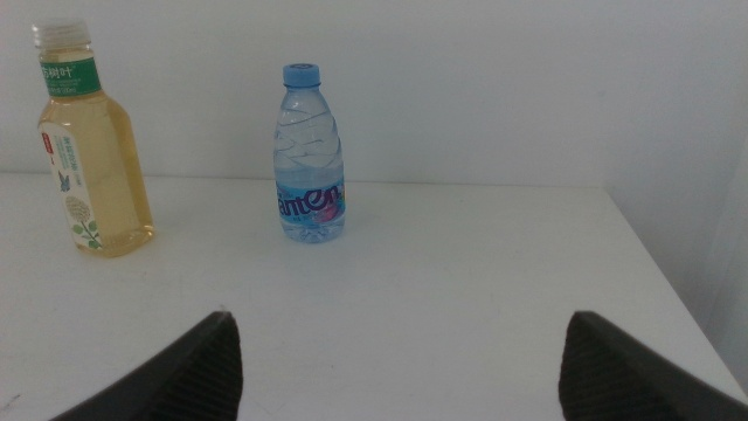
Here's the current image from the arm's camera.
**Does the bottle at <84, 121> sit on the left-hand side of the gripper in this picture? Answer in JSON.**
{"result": true}

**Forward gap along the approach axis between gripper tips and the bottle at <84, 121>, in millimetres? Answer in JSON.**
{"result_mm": 335}

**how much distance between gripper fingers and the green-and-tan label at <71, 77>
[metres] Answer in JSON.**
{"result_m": 0.416}

